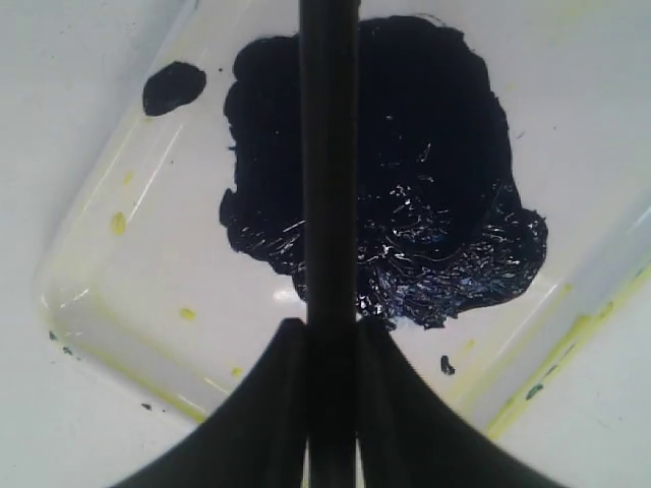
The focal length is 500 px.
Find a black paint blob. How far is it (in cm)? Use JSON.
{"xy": [177, 85], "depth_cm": 18.7}
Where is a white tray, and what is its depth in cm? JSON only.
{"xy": [568, 63], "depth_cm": 17.9}
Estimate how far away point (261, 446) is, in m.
0.068
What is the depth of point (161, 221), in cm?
20.7
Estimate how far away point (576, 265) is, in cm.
19.9
